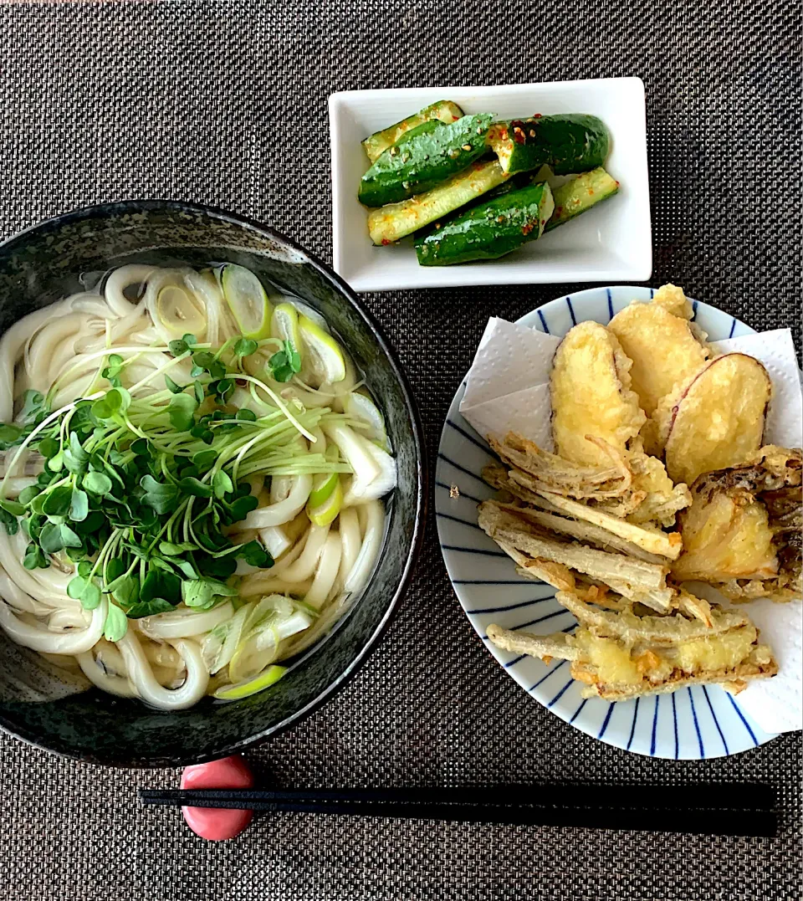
the black chopstick near (523,806) depth value: 44.2 cm
depth of the point at (12,631): 39.2 cm
spatial distance the tempura piece near (647,652) to the round white plate near (536,604): 4.2 cm
